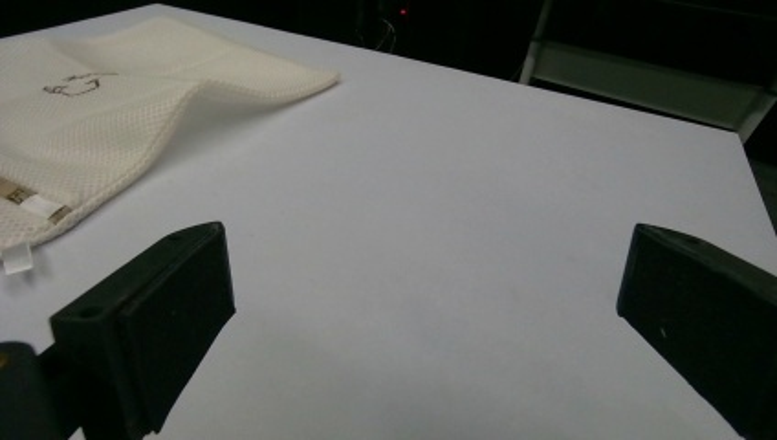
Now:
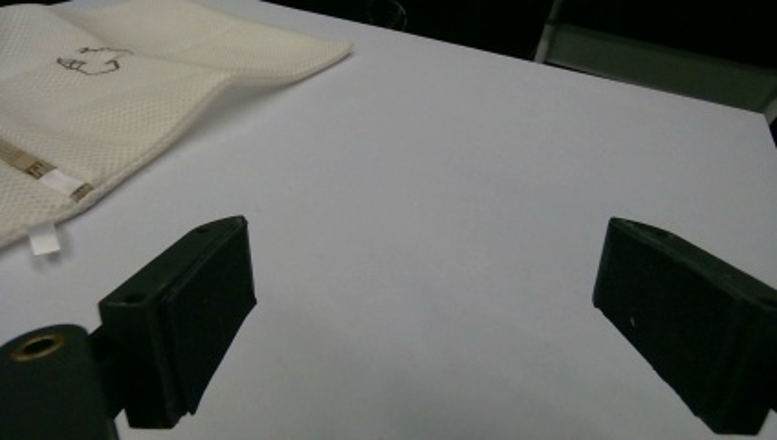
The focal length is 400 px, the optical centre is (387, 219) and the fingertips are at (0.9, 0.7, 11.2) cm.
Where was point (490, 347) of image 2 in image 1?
[487, 366]
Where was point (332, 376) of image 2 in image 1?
[321, 398]
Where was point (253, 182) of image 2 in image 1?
[242, 204]
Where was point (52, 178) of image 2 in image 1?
[31, 203]
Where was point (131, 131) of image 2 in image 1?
[109, 151]
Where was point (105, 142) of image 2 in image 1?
[84, 163]
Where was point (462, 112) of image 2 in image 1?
[450, 134]
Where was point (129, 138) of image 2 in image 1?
[107, 158]
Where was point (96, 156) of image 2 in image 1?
[75, 179]
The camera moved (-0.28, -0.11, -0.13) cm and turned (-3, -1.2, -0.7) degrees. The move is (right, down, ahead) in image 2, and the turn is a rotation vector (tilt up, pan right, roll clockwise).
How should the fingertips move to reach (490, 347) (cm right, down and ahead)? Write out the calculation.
In image 1: (487, 366)
Lens distortion: small
Without the rotation = (487, 366) rotated by (3, 1.2, 0.7) degrees = (492, 345)
Shift in x = 492 - 490 = 2 px, too small to triangulate
Depth ≈ 18.5 cm
Right of the camera = (x - centre x) × depth / focal length = (490 - 387) × 18.5 / 400 = 4.8 cm
Down from the camera = (y - centre y) × depth / focal length = (347 - 219) × 18.5 / 400 = 5.9 cm
From the fingertips = (right, down, depth) - fingertips = (4.8, 5.9, 18.5) - (0.9, 0.7, 11.2) = (3.9, 5.2, 7.3) cm
Would the fingertips close on that exact spot? no
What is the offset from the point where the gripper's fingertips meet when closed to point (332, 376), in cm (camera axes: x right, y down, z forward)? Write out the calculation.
In image 1: (321, 398)
Lens distortion: small
Without the rotation = (321, 398) rotated by (3, 1.2, 0.7) degrees = (329, 372)
Shift in y = 372 - 376 = -4 px, too small to triangulate
Depth ≈ 17.2 cm
Right of the camera = (x - centre x) × depth / focal length = (332 - 387) × 17.2 / 400 = -2.4 cm
Down from the camera = (y - centre y) × depth / focal length = (376 - 219) × 17.2 / 400 = 6.8 cm
From the fingertips = (right, down, depth) - fingertips = (-2.4, 6.8, 17.2) - (0.9, 0.7, 11.2) = (-3.3, 6.1, 6.0) cm
Would the fingertips close on that exact spot? no
